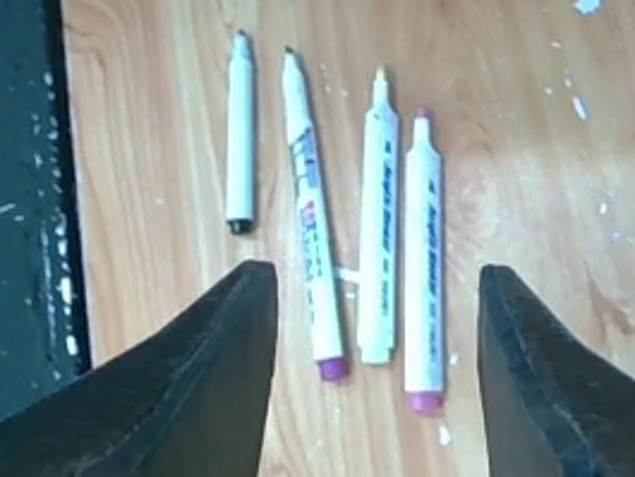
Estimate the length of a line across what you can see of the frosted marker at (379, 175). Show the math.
Real size ≈ 11.0 cm
Edges: (375, 363), (382, 71)
Size in the image = √((382 - 375)² + (363 - 71)²) = 292 px
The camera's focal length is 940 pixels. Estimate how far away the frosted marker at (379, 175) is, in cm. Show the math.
Distance = focal length · real size / size in the image = 940 · 11.0 / 292 = 35.4 cm
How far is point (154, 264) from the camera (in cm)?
37.5
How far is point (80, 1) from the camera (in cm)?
42.2
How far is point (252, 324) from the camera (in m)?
0.124
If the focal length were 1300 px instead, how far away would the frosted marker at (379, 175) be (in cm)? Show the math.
Distance = focal length · real size / size in the image = 1300 · 11.0 / 292 = 49.0 cm
